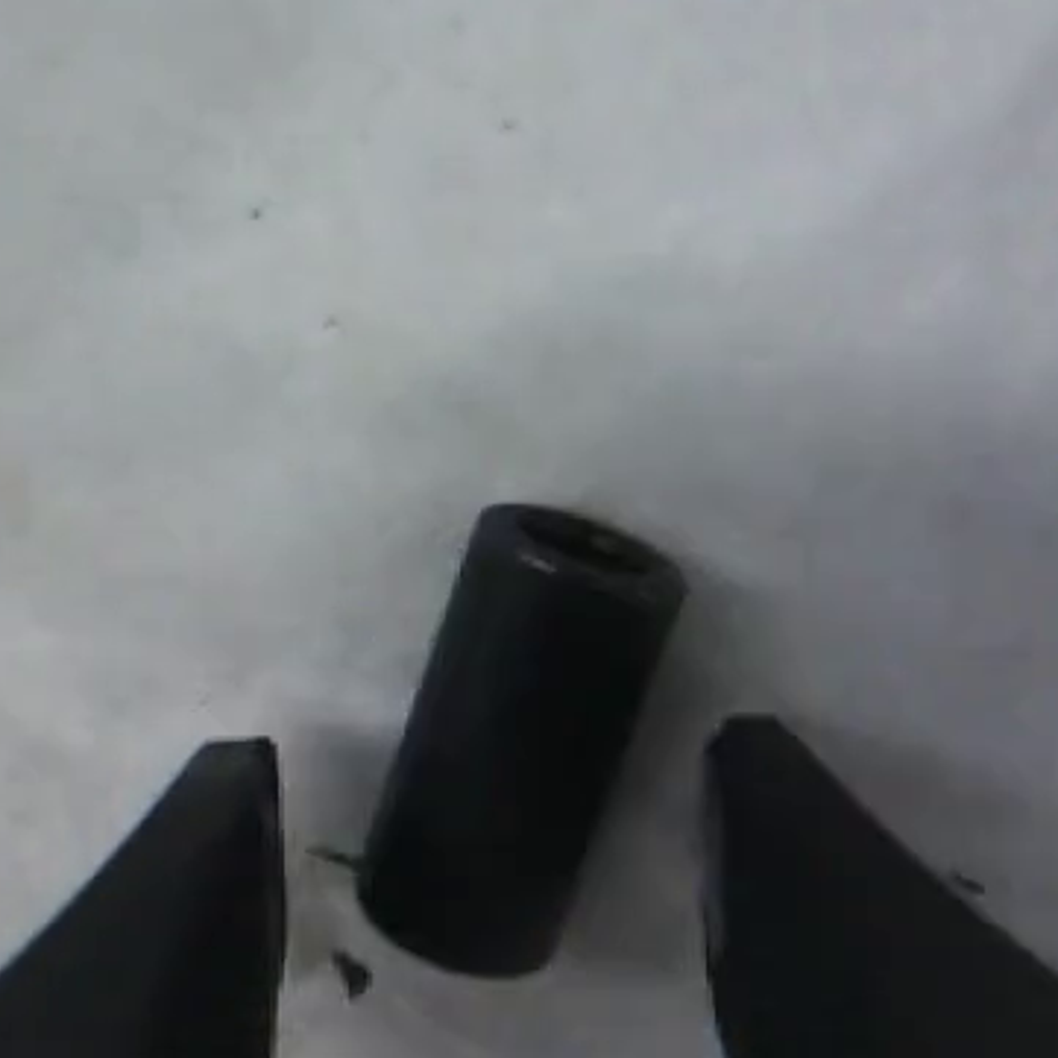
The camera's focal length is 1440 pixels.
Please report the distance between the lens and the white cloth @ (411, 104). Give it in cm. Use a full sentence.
Measured from the camera, the white cloth @ (411, 104) is 12.5 cm away.
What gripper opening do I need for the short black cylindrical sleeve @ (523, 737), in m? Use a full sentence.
The short black cylindrical sleeve @ (523, 737) measures 0.018 m across.
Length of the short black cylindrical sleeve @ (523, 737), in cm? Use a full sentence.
In real life, the short black cylindrical sleeve @ (523, 737) is about 3.8 cm long.
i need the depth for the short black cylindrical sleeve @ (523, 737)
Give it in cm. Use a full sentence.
The z-distance from the camera to the short black cylindrical sleeve @ (523, 737) is 11.5 cm.
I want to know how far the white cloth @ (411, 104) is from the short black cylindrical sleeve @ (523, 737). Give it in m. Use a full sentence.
The direct distance between the white cloth @ (411, 104) and the short black cylindrical sleeve @ (523, 737) works out to 0.054 m.
